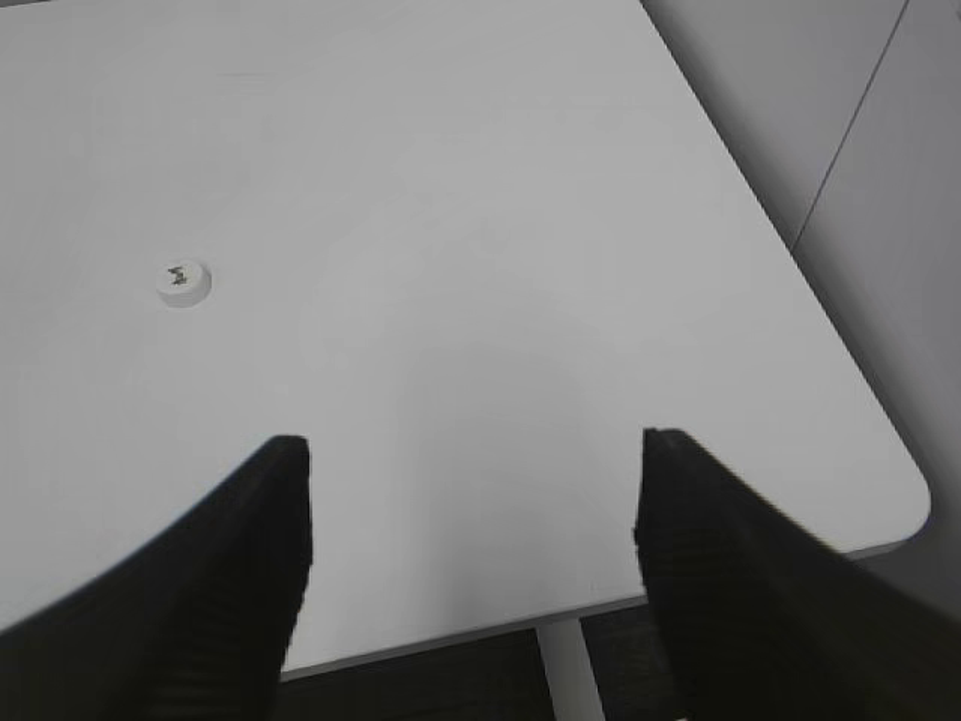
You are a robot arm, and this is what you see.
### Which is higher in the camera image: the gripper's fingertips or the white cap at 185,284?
The white cap at 185,284

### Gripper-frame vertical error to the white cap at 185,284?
79 millimeters down

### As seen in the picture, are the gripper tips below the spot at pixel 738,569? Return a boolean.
False

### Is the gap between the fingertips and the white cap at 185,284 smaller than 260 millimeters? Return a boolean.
False

